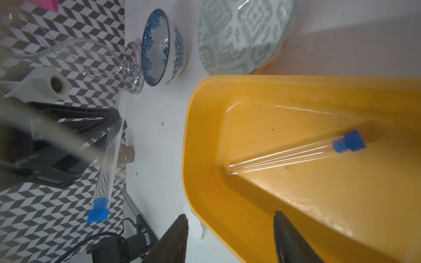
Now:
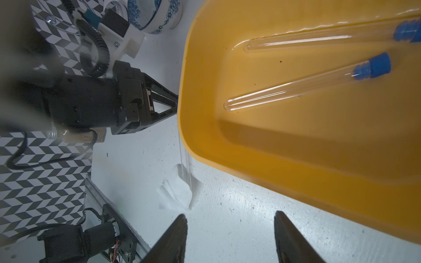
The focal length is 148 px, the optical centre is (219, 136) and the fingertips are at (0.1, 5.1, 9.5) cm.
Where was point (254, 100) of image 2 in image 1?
[251, 167]
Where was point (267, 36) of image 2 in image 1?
[261, 104]
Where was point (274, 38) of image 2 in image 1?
[266, 107]
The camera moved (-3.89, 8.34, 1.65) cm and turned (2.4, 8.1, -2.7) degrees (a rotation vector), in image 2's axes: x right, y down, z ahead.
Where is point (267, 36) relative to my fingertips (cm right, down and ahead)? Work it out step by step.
Same point in image 1: (261, 104)
Lens distortion: small
Without the rotation = (261, 104) rotated by (-2.4, -8.1, 2.7) degrees = (240, 113)
Parallax in y = 113 − 36 = 77 px
Pixels from centre = 113 − 136 = -23 px
Depth = (focal length × move down − pixels from centre × move ahead) ÷ parallax = (148 × 8.34 − (-23) × 1.65) ÷ 77 = (1234.32 − (-37.95)) ÷ 77 = 1272.27 ÷ 77 = 16.5 cm
Right of the camera ≈ 5.3 cm
Down from the camera ≈ -10.6 cm
From the fingertips = (right, down, depth) − fingertips = (5.3, -10.6, 16.5) − (0.1, 5.1, 9.5) = (5.2, -15.7, 7.0) cm
If I closed now, would that point be between the fingertips? no
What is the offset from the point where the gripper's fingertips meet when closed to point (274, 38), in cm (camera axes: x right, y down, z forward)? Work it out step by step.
Same point in image 1: (266, 107)
Lens distortion: small
Without the rotation = (266, 107) rotated by (-2.4, -8.1, 2.7) degrees = (245, 116)
Parallax in y = 116 − 38 = 78 px
Pixels from centre = 116 − 136 = -20 px
Depth = (focal length × move down − pixels from centre × move ahead) ÷ parallax = (148 × 8.34 − (-20) × 1.65) ÷ 78 = (1234.32 − (-33)) ÷ 78 = 1267.32 ÷ 78 = 16.2 cm
Right of the camera ≈ 6.0 cm
Down from the camera ≈ -10.1 cm
From the fingertips = (right, down, depth) − fingertips = (6.0, -10.1, 16.2) − (0.1, 5.1, 9.5) = (5.9, -15.2, 6.7) cm
If I closed now, would that point be between the fingertips? no
